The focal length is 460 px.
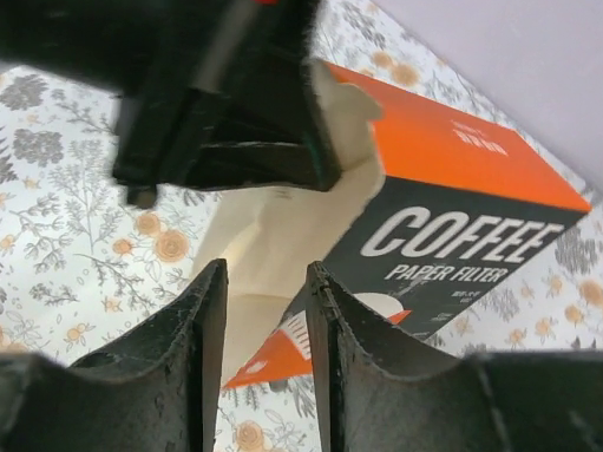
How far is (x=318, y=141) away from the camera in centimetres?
18.2

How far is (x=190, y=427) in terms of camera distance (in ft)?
0.274

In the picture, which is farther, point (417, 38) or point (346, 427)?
point (417, 38)

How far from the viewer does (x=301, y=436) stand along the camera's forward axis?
46.5 centimetres

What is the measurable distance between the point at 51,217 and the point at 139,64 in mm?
476

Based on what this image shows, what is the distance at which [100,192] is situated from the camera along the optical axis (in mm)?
543

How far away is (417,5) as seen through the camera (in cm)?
66.5

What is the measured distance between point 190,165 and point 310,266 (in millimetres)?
56

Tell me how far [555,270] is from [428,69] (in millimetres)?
322

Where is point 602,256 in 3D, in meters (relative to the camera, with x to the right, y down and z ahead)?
(0.366, 0.037, 0.584)

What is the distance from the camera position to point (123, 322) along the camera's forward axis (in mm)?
488

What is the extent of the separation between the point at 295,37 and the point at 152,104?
4.6 centimetres

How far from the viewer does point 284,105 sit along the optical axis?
16.4 centimetres

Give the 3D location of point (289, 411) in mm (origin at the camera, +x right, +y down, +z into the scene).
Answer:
(-12, 188, 473)

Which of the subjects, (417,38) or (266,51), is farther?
(417,38)

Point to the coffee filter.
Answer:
(274, 234)

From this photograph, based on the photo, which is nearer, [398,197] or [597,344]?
[398,197]

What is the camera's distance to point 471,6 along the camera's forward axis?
604mm
